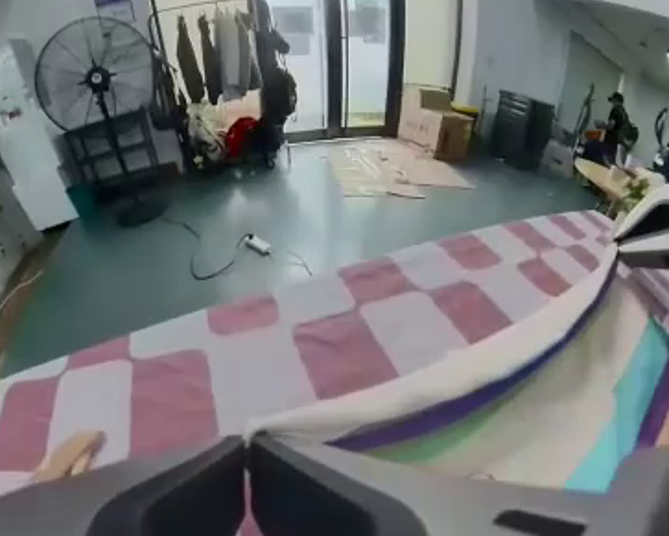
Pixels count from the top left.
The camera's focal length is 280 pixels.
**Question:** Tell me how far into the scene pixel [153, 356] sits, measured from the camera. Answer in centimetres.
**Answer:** ~18.2 centimetres

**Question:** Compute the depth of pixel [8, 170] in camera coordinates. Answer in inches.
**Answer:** ~47.9 inches

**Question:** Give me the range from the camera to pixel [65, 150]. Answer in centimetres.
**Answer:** ~154.2 centimetres

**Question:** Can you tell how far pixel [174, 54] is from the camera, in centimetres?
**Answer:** ~191.5 centimetres

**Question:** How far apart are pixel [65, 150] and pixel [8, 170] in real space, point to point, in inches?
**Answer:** ~21.0 inches

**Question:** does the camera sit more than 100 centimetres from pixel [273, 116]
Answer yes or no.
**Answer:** Yes

